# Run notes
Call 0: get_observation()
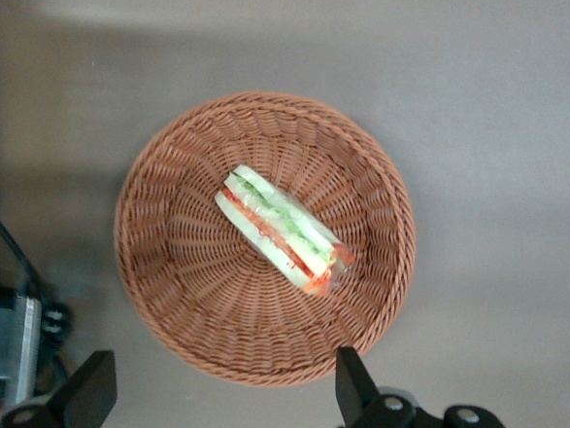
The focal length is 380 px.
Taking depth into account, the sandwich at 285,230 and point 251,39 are 21 cm apart.
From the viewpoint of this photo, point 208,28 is 39 cm away.
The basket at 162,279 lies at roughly 41 cm from the camera.
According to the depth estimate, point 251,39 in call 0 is 39 cm from the camera.
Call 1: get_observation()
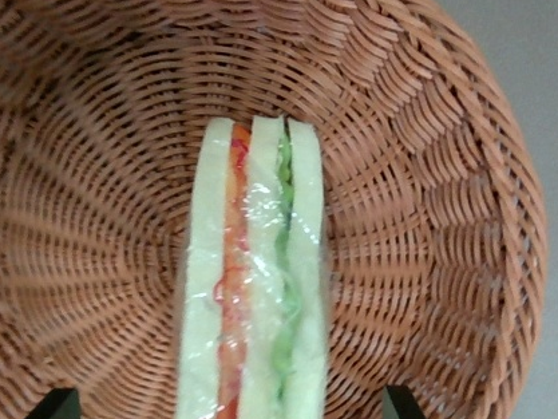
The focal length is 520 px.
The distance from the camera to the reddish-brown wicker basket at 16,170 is 26 cm.
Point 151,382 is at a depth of 27 cm.
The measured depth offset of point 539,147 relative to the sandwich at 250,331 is 8 cm.
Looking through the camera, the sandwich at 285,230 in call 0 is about 31 cm away.
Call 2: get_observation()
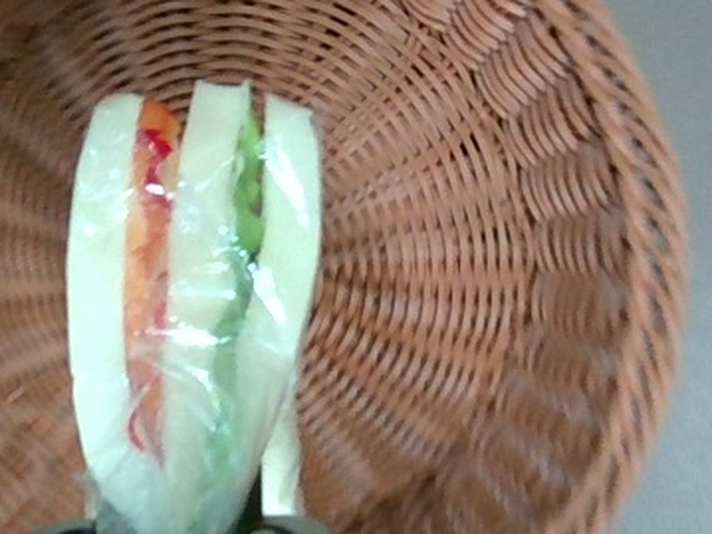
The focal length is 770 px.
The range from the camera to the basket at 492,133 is 27 cm.
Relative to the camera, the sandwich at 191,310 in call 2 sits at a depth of 13 cm.
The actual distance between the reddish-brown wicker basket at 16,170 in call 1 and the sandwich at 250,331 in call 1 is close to 16 cm.
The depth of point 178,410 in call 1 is 16 cm.
